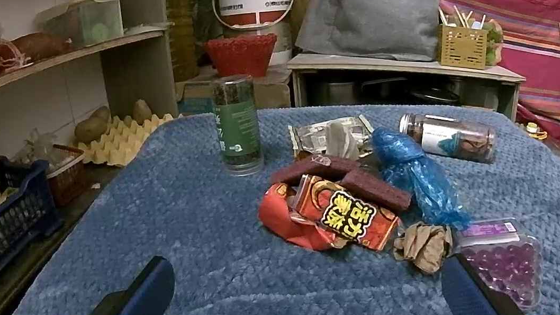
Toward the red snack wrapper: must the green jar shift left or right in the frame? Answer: right
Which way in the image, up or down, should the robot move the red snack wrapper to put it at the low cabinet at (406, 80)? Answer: up
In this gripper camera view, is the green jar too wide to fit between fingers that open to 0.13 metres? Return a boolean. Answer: false
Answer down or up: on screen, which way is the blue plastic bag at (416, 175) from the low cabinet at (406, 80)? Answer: down
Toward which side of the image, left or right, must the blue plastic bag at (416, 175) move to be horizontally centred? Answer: left
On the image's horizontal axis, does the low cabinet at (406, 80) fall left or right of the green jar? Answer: right
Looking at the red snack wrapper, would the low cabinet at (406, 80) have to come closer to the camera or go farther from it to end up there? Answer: closer
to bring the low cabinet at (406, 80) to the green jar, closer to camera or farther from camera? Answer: closer
